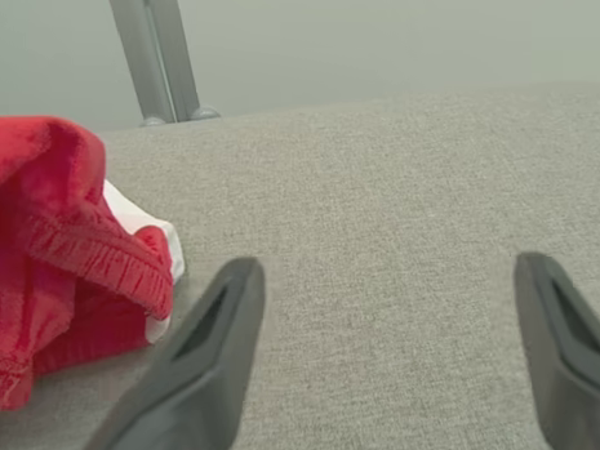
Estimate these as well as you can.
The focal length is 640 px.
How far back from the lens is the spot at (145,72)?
Approximately 74.9 centimetres.
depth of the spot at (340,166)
Approximately 38.4 centimetres.
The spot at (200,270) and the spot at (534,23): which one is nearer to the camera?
The spot at (200,270).
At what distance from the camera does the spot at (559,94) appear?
Approximately 46.1 centimetres.
